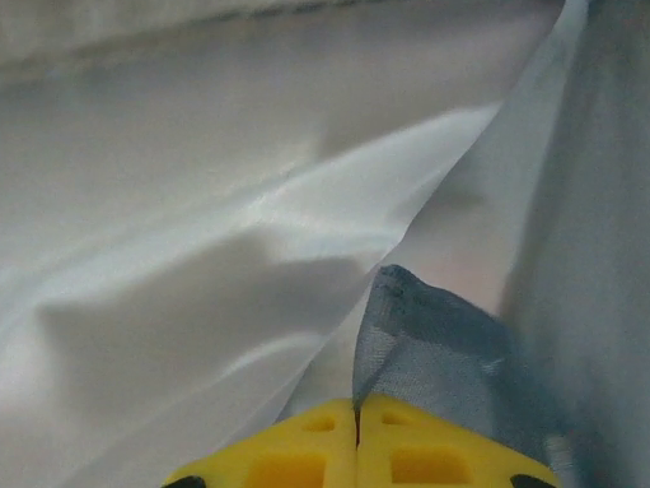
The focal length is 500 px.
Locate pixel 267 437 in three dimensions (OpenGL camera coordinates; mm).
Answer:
(-9, -29, -76)

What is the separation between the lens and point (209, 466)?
69 millimetres

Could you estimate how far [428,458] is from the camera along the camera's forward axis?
0.236 ft

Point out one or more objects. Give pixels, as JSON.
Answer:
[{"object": "pencil case", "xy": [445, 354]}]

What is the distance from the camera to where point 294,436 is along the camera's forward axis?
76mm

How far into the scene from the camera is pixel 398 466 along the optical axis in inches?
2.84

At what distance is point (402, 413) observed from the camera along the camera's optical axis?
8.3cm

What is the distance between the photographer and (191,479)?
6.5 cm

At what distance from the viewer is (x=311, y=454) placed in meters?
0.07

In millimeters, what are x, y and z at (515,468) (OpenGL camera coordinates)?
(25, -30, -64)

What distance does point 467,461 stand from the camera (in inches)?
2.68
